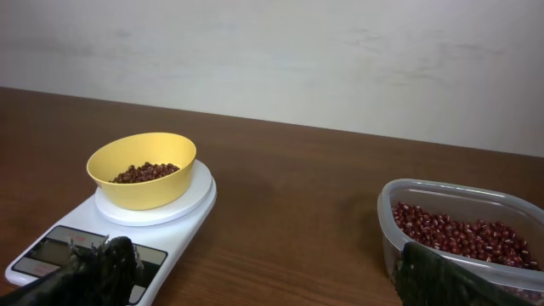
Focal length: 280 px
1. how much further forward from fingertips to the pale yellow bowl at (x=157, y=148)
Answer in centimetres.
approx. 27.3 cm
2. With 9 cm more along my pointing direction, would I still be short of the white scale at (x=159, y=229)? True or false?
true
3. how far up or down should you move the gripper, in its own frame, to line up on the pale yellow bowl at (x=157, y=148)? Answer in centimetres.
8.1 cm down
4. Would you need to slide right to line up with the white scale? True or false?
false
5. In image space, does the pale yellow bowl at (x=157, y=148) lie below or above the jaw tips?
above
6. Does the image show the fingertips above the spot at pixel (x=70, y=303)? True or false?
true
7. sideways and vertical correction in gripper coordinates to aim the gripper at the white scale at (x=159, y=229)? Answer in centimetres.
12.4 cm left and 13.3 cm down
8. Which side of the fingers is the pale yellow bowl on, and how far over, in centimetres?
15.6 cm left
